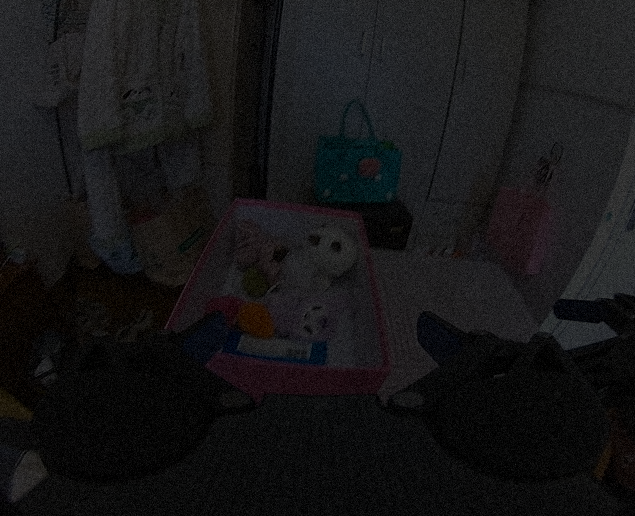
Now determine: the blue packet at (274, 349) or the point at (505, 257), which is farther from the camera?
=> point at (505, 257)
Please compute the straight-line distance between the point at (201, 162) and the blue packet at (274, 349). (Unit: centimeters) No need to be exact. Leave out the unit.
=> 111
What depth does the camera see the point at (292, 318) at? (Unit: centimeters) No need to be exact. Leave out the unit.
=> 36
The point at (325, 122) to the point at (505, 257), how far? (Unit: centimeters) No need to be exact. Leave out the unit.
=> 89
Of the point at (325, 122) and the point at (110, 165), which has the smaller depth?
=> point at (110, 165)
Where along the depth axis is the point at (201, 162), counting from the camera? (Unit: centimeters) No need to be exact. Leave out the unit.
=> 121
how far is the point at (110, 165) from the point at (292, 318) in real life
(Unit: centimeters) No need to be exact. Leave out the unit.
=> 76
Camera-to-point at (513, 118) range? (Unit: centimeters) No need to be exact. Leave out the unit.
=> 107
